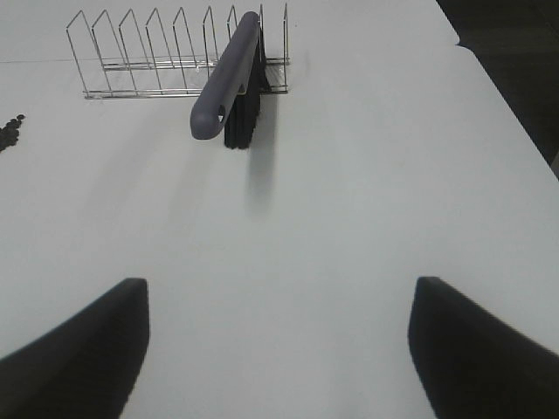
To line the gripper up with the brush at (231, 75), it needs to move 4.3cm left.
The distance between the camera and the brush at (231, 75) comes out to 45.9cm.
